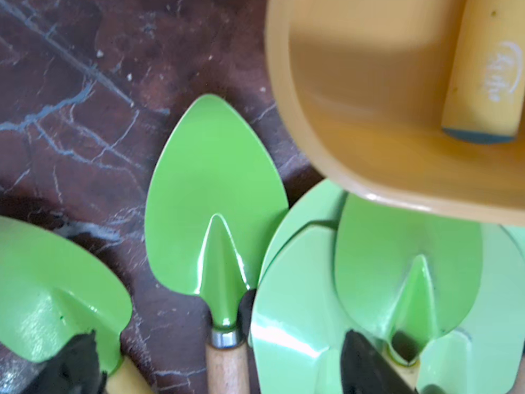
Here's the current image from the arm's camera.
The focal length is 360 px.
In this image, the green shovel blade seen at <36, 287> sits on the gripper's left.
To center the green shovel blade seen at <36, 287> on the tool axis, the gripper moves 3.7 inches to the left and 2.1 inches down.
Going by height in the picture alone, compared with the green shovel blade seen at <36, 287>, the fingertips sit lower.
